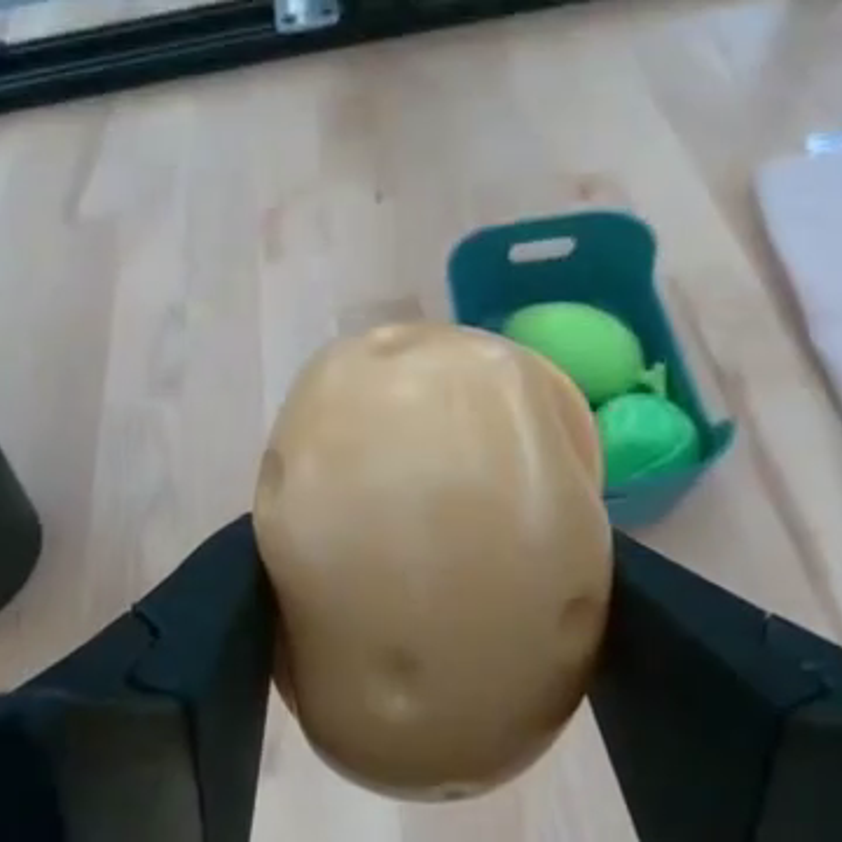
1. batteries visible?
No.
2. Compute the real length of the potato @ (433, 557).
0.055 m.
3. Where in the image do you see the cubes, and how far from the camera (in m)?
I can't tell, because I don't see any cubes.
